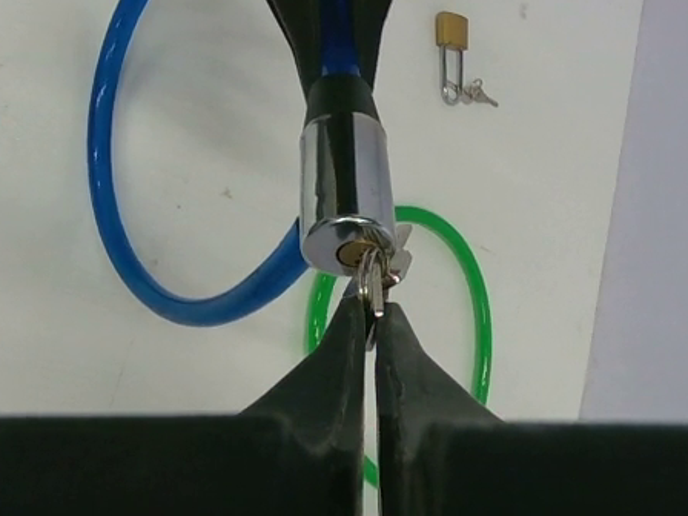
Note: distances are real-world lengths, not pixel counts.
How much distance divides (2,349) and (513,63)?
46.5cm

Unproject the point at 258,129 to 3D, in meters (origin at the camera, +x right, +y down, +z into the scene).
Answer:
(-0.054, -0.083, 0.388)

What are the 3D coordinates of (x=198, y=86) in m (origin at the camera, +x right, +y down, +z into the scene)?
(-0.087, -0.103, 0.364)

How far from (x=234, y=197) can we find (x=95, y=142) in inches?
3.42

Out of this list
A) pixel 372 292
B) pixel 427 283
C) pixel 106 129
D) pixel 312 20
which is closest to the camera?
pixel 372 292

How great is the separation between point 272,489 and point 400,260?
0.121m

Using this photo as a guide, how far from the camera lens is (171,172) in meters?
0.354

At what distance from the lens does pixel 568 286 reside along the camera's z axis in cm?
59.3

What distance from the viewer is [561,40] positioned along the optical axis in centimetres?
59.2

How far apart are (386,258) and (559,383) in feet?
1.606

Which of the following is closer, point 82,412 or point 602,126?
point 82,412

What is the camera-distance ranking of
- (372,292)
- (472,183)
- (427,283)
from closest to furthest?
(372,292) < (427,283) < (472,183)

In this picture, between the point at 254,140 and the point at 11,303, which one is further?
the point at 254,140

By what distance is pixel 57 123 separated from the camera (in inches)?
12.52

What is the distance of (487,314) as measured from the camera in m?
0.503

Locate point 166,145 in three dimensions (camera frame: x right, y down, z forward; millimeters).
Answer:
(-103, -66, 352)

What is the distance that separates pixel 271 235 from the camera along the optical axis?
393mm

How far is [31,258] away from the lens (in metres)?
0.311

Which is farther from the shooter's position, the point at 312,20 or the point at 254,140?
the point at 254,140

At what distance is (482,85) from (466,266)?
0.162 metres

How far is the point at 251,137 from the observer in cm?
38.5

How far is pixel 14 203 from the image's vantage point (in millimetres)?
306

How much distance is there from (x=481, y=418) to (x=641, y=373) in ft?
1.849
